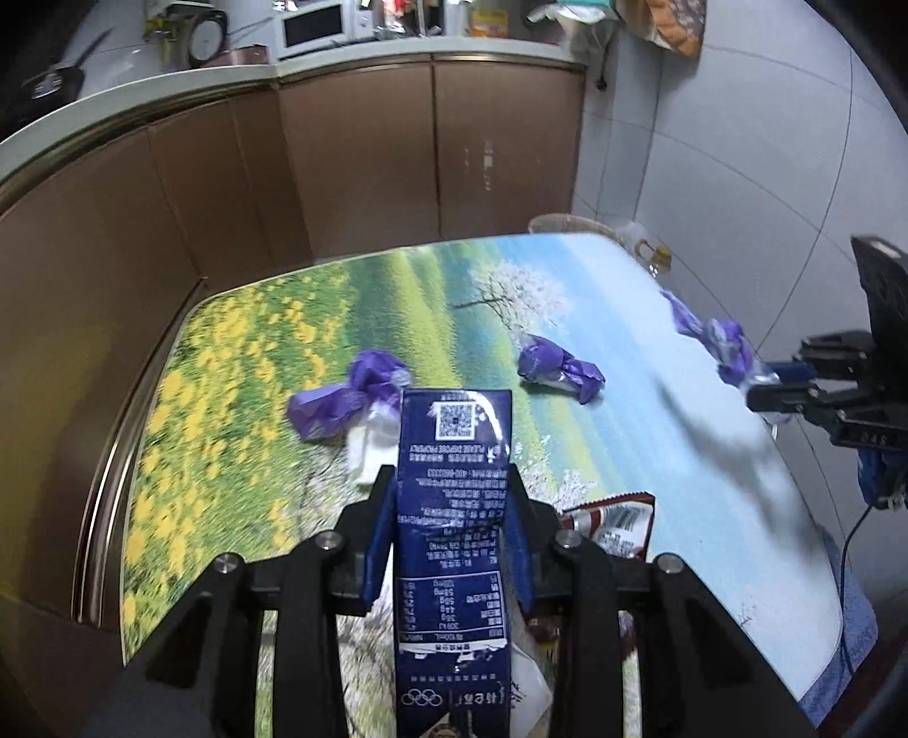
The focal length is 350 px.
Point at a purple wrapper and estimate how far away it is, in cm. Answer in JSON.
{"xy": [543, 362], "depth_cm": 24.3}
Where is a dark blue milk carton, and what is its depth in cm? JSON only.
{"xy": [452, 654], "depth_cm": 8.3}
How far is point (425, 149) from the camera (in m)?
0.870
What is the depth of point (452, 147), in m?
0.873
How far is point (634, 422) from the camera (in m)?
0.243
